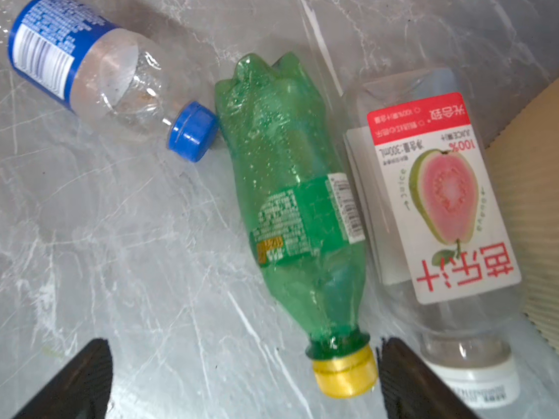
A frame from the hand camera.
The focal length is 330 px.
Set the gripper width for the guava label at 445,207: how wide is it?
A: 23 mm
B: 50 mm
Answer: B
For the log: distance between the guava label at 445,207 and the yellow cap at 345,373?
A: 40 mm
B: 87 mm
Answer: B
Give me the depth of the yellow cap at 345,373.
A: 97 mm
B: 153 mm
C: 381 mm
D: 241 mm
Answer: B
